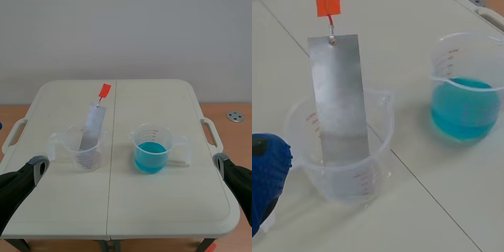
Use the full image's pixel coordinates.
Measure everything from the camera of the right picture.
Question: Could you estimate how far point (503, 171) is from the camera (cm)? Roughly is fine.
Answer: 38 centimeters

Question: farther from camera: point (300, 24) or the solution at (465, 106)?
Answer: point (300, 24)

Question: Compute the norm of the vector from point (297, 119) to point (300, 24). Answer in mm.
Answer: 248 millimeters

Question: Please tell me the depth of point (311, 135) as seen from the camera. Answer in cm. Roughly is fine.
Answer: 36 centimeters

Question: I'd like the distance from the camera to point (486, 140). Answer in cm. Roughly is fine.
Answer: 41 centimeters

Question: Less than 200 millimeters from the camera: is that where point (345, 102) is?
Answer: no

